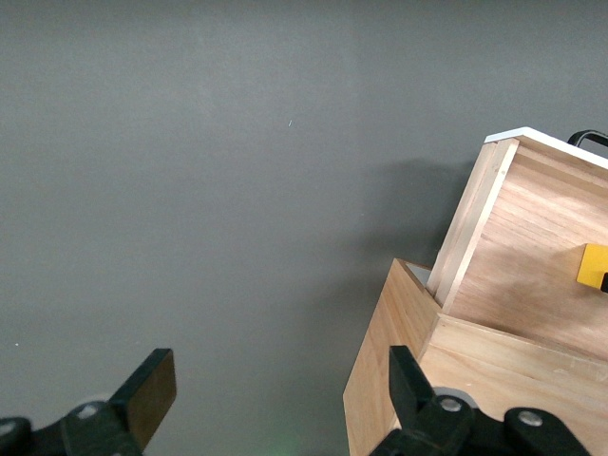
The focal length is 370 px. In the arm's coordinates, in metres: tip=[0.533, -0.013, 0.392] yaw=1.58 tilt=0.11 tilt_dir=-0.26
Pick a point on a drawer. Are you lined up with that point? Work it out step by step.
Drawer: pixel (531, 247)
Going straight down, the gripper lands at: (307, 221)
Offset right in the picture: about 0.277 m
Offset up in the picture: about -0.017 m
Picture right, in the arm's axes = (cos(yaw), sin(yaw)) = (cos(1.58), sin(1.58)) = (-0.009, 1.000)
Picture up, in the arm's axes = (-sin(yaw), cos(yaw)) = (-1.000, -0.009)
Move = offset right * picture right + offset up * picture up = 0.277 * (-0.009, 1.000) + (-0.017) * (-1.000, -0.009) = (0.015, 0.277) m
Goal = tip + move = (0.533, -0.013) + (0.015, 0.277) = (0.548, 0.264) m
Distance to move = sqrt(0.015^2 + 0.277^2) = 0.277 m
Lined up (within 0.02 m)? 0.277 >= 0.02, so no
